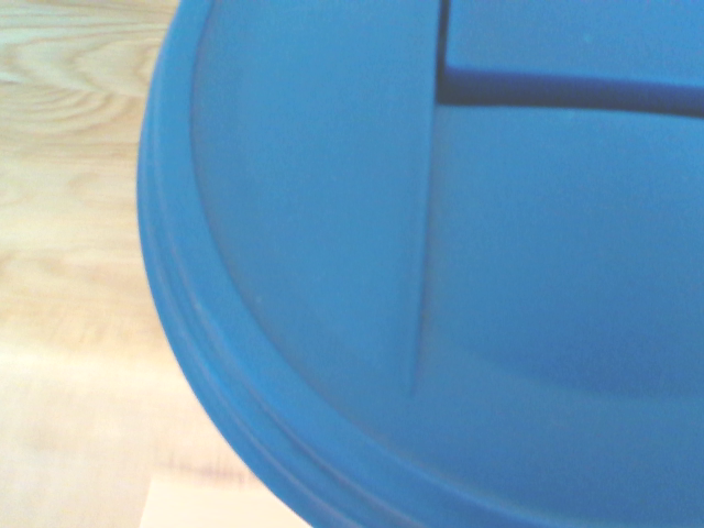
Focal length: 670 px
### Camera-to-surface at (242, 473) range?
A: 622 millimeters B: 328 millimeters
B

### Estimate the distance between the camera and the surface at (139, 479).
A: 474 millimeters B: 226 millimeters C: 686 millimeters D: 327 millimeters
D

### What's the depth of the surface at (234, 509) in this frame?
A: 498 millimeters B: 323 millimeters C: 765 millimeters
B

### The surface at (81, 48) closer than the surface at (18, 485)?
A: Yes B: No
B

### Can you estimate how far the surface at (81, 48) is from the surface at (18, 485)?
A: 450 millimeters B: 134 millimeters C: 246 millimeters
C

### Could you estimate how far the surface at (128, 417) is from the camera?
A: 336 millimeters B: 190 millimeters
A

